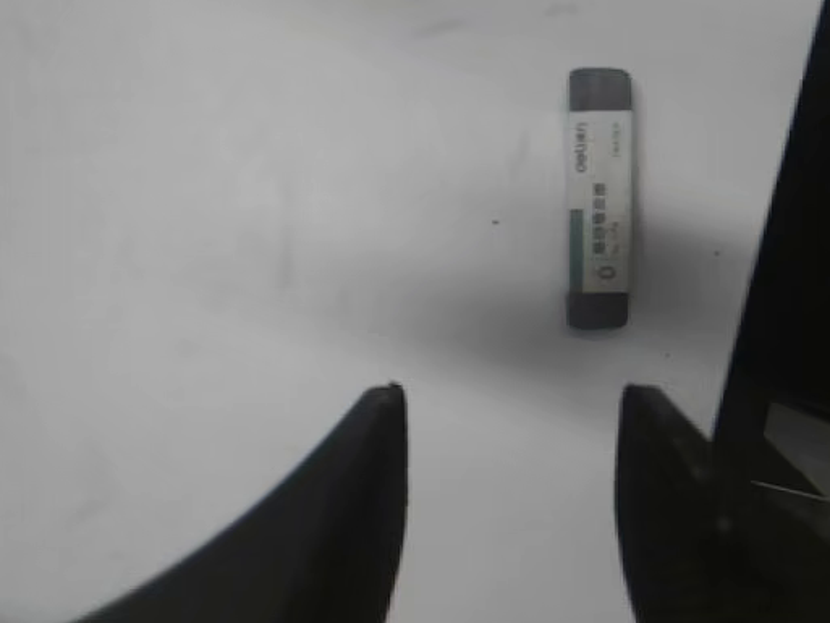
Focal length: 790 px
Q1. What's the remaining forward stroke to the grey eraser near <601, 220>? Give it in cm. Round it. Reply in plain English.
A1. The axial distance from the jaws to the grey eraser near <601, 220> is 9 cm.

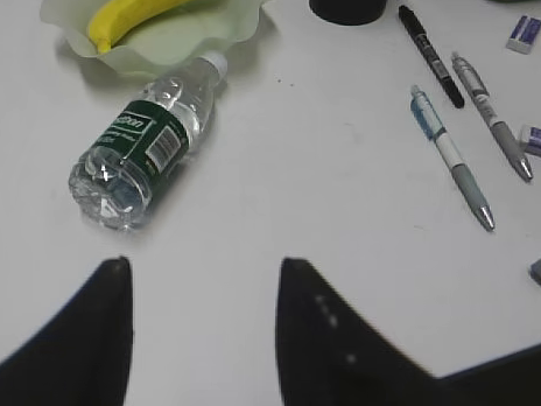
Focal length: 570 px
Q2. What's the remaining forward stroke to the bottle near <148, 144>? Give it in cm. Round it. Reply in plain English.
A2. The axial distance from the jaws to the bottle near <148, 144> is 27 cm.

